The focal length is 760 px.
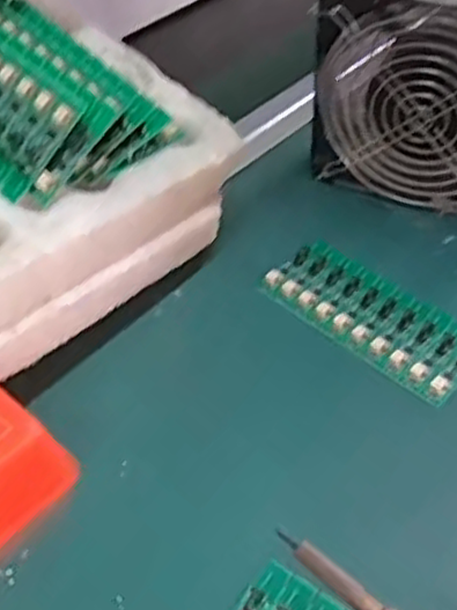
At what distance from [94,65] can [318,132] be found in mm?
174

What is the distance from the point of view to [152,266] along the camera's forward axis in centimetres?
44.7

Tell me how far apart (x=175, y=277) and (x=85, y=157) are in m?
0.110

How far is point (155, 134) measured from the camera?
431 mm

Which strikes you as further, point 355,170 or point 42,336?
point 355,170

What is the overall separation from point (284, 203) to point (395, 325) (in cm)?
13.3

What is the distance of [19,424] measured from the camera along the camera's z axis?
376 millimetres

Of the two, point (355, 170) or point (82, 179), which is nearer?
point (82, 179)

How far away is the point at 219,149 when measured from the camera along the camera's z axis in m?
0.462

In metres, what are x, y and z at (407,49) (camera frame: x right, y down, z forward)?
(0.111, -0.159, 0.464)

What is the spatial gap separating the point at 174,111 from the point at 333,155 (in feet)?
0.409

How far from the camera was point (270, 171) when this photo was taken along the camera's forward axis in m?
0.547

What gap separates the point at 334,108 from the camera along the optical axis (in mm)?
511

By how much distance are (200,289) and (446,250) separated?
0.554 feet

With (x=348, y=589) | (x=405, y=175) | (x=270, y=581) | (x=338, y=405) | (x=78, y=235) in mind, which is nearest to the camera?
(x=348, y=589)

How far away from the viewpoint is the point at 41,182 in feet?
1.300

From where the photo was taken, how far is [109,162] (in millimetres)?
424

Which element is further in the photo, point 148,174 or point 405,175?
point 405,175

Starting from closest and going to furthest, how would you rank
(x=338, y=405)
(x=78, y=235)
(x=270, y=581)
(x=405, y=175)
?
(x=270, y=581) < (x=78, y=235) < (x=338, y=405) < (x=405, y=175)

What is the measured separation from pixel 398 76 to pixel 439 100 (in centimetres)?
2.9

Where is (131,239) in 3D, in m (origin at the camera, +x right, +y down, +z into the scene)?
(-0.053, -0.037, 0.423)

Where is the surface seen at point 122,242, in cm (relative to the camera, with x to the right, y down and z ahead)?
(-5.8, -3.4, 41.8)

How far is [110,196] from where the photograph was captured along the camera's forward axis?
1.350 ft
